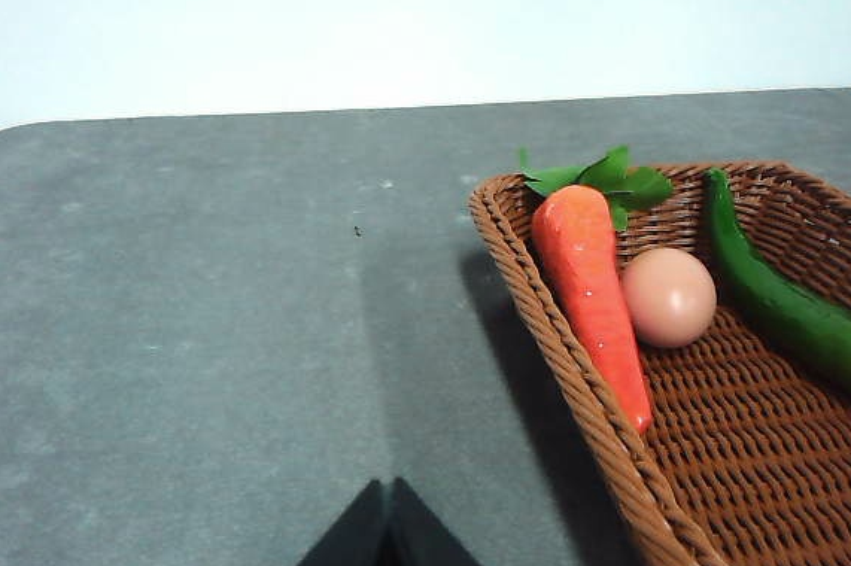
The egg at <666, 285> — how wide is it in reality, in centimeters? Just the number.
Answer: 4.3
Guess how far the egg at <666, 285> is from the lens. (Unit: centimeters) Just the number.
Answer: 32.0
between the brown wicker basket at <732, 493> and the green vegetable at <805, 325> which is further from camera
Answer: green vegetable
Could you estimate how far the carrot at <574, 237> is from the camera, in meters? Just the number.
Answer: 0.332
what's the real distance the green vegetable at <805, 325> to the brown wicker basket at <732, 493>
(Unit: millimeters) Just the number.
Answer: 102
